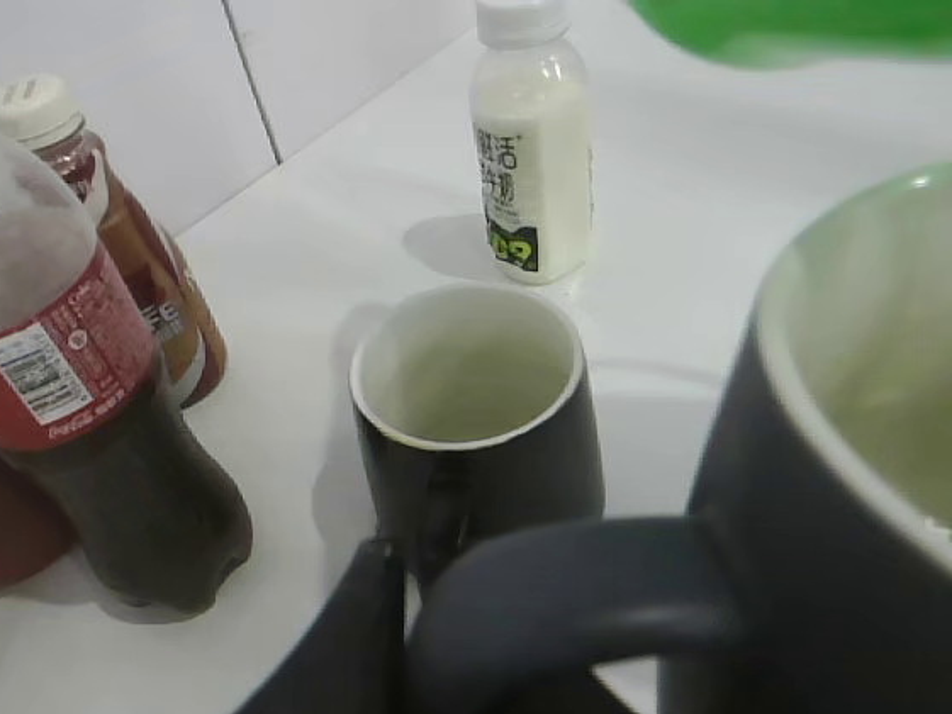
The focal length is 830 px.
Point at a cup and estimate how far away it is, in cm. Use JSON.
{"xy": [467, 382], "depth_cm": 32.3}
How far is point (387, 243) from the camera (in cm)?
48.6
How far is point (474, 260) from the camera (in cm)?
46.1
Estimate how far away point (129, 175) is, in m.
0.50
